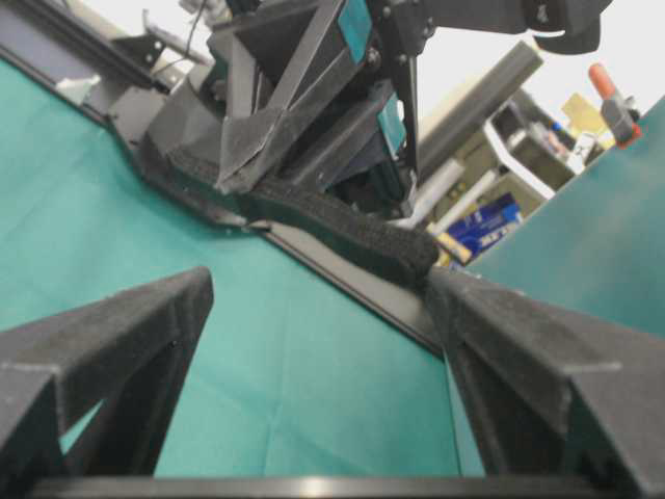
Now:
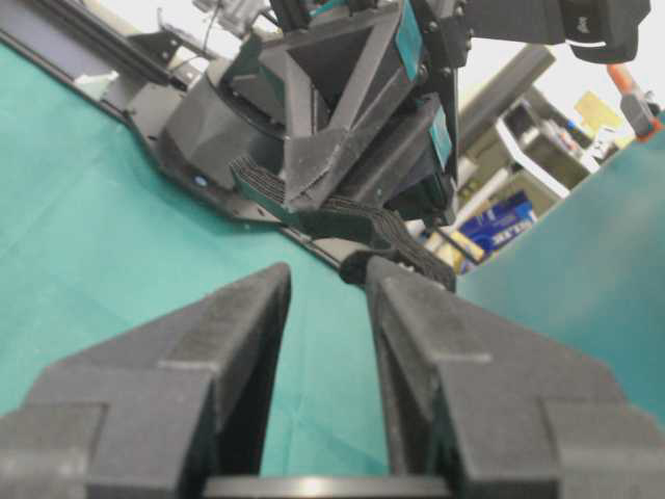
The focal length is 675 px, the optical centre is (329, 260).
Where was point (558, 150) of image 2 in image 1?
[545, 152]
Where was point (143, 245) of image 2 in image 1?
[123, 251]
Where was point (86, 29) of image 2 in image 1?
[70, 32]
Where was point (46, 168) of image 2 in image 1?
[25, 174]
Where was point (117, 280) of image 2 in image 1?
[96, 286]
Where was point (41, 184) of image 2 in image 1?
[20, 190]
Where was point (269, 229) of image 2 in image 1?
[251, 234]
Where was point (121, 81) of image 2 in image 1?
[103, 85]
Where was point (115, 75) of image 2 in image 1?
[97, 79]
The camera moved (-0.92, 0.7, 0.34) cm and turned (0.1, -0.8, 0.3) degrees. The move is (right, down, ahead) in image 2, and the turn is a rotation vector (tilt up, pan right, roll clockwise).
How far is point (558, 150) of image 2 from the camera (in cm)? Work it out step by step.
Same point in image 1: (545, 152)
Lens distortion: small
Corrected for the turn = (545, 152) rotated by (-0.1, 0.8, -0.3) degrees = (555, 152)
Shift in x = 555 - 558 = -3 px, too small to triangulate
Depth ≈ 268.6 cm
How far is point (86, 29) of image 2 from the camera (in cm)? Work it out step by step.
Same point in image 1: (70, 32)
Lens distortion: small
Corrected for the turn = (70, 32) rotated by (-0.1, 0.8, -0.3) degrees = (80, 36)
Shift in y = 36 - 29 = 7 px, too small to triangulate
Depth ≈ 82.1 cm
